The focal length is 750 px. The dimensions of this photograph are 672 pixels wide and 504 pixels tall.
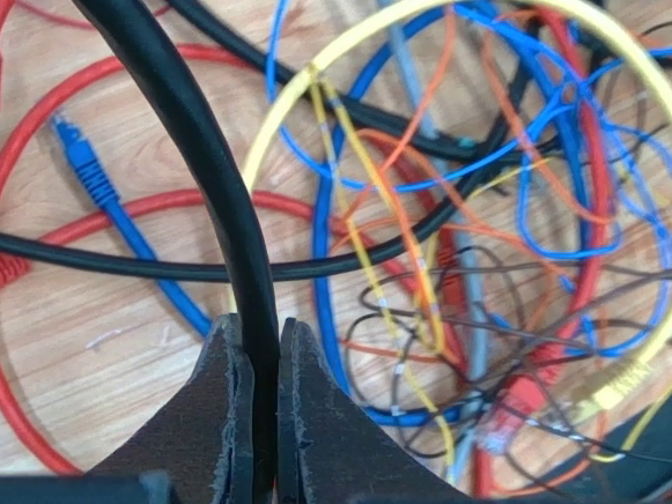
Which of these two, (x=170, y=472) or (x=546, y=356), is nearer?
(x=170, y=472)

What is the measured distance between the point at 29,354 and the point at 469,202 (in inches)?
6.93

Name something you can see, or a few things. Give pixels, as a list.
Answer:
- thick black cable [94, 15]

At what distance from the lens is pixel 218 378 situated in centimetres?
10.8

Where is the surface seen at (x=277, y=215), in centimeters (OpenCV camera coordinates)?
(-2.3, -1.4, 28.0)

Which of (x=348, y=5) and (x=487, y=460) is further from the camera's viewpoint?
(x=348, y=5)

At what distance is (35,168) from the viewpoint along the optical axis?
0.253 meters

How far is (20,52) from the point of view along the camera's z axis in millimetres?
260

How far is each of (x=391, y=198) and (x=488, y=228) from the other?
0.175 ft

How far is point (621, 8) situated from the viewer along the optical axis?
14.39 inches

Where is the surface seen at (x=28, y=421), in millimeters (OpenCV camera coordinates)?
(-97, 53, 228)

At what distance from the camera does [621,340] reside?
322 millimetres

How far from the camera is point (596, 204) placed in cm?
31.0

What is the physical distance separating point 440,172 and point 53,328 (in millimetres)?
155

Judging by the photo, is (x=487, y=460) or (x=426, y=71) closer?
(x=487, y=460)

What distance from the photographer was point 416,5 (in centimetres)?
26.7

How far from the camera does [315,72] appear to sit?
0.252 m
